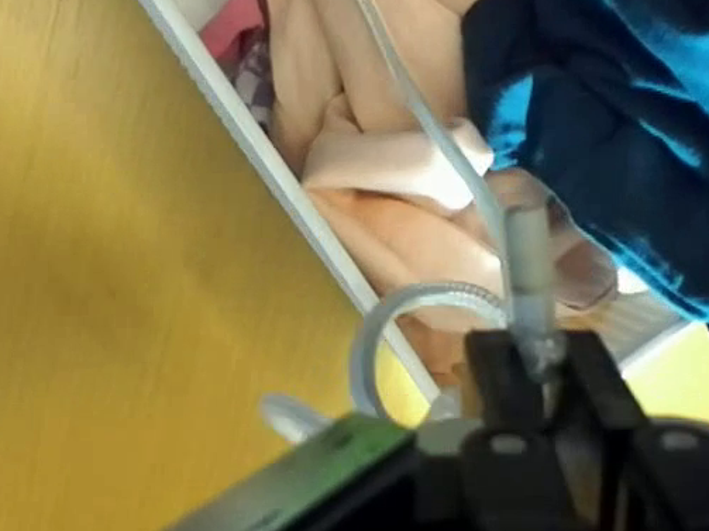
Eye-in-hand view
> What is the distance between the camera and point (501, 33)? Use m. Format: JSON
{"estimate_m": 0.345}
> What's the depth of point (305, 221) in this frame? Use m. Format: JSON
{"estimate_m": 0.325}
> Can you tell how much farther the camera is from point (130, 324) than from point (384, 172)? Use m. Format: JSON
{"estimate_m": 0.166}
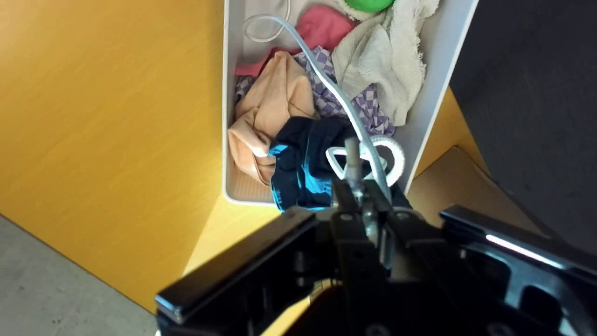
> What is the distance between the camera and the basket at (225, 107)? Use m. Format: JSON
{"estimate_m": 0.435}
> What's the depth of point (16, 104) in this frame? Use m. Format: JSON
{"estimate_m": 0.610}
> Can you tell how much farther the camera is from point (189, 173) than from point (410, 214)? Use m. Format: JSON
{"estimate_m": 0.559}
